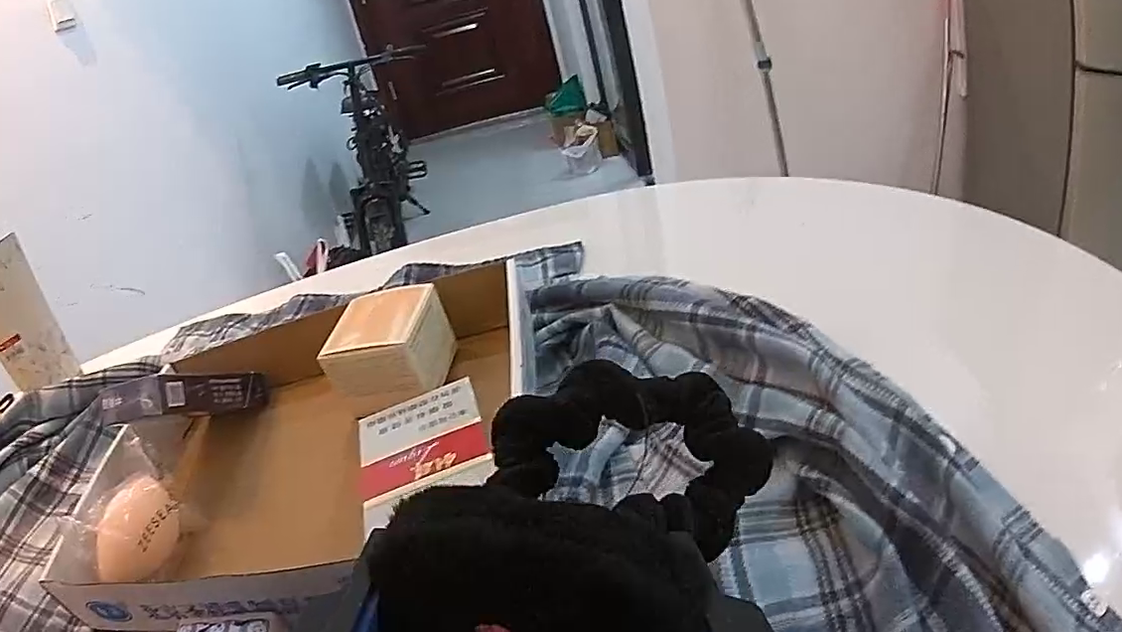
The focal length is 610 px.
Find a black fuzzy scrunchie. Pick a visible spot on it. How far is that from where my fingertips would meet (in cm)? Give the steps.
Where the fingertips would meet: at (528, 556), depth ≈ 12.9 cm
Black fuzzy scrunchie: at (551, 623), depth ≈ 8.7 cm
Forward = object depth - fingertip depth = 8.7 - 12.9 = -4.2 cm
Right of the fingertips ≈ 0.3 cm
Down from the fingertips ≈ -0.1 cm
Distance = √(forward² + right² + down²) = √((-4.2)² + 0.3² + (-0.1)²) = 4.2 cm
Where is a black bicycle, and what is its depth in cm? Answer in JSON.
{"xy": [379, 147], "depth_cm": 227.4}
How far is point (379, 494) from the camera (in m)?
0.229
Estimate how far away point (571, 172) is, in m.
2.702
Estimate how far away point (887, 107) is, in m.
1.292
